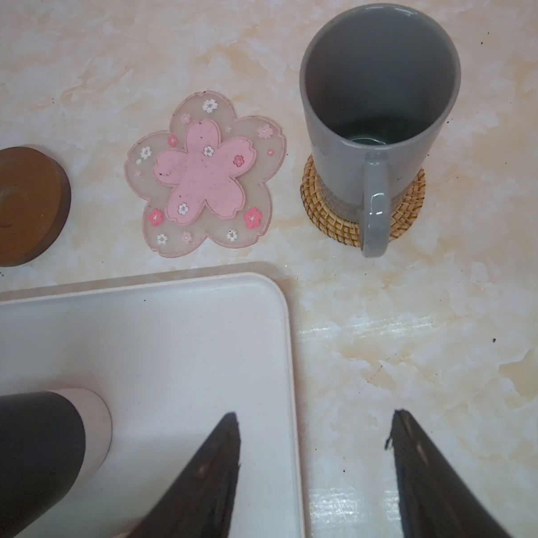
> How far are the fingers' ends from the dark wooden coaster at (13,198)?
Something like 359 millimeters.
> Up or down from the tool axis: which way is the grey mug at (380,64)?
The gripper should go up.
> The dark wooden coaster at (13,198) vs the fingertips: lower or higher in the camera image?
In the camera image, the dark wooden coaster at (13,198) appears higher than the fingertips.
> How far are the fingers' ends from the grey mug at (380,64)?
Something like 192 millimeters.
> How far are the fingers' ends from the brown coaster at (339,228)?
Something like 181 millimeters.
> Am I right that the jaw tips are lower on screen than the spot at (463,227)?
Yes.
